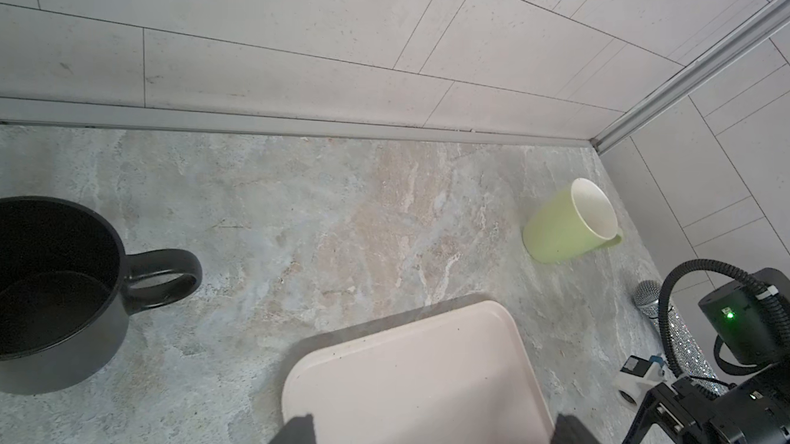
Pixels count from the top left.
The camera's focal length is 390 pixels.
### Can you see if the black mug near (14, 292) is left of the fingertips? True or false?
true

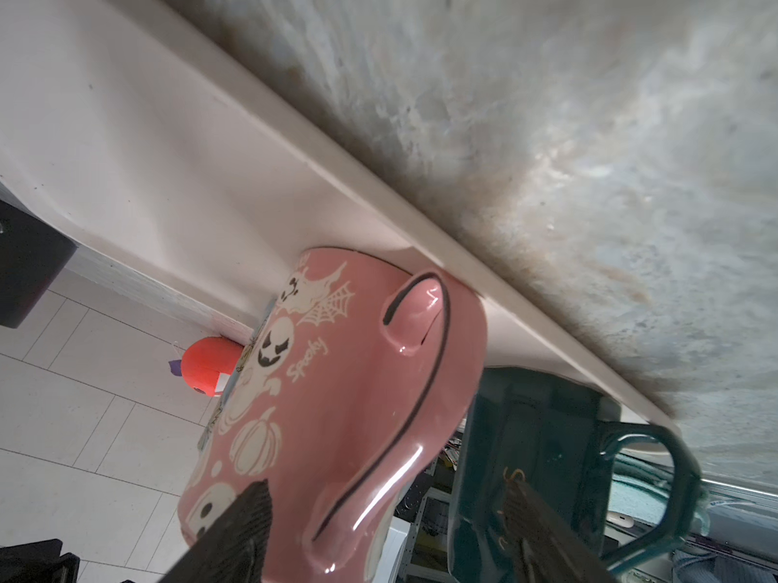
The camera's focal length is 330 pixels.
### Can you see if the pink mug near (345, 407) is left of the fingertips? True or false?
true

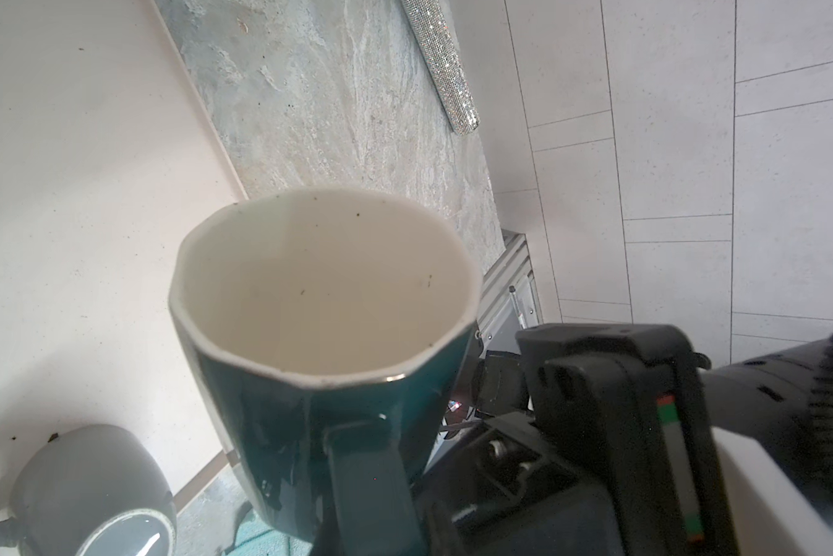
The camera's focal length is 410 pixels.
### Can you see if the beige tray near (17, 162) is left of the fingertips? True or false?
true

